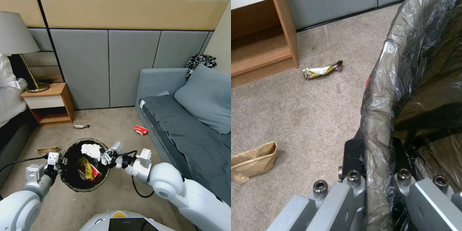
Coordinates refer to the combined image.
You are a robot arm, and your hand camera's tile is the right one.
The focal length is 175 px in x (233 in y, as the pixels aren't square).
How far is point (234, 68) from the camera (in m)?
0.942
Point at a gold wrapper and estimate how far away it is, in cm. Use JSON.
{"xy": [322, 70], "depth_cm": 91.9}
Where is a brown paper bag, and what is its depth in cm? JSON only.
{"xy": [247, 163], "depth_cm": 62.9}
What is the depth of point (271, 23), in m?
1.113
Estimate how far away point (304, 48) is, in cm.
107.4
